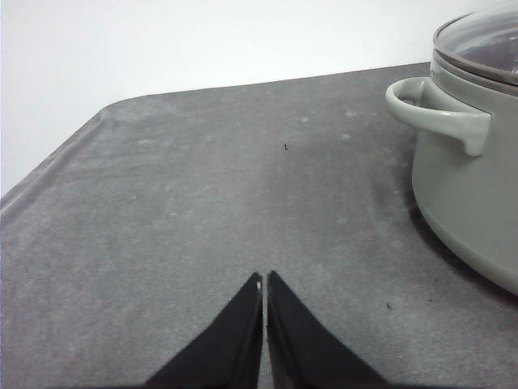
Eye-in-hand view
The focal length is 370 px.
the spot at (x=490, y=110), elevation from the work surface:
12.7 cm.
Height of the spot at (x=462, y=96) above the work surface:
12.8 cm.
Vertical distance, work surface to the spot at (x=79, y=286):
0.0 cm.
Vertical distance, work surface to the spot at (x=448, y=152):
9.2 cm.
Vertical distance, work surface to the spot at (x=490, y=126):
11.9 cm.
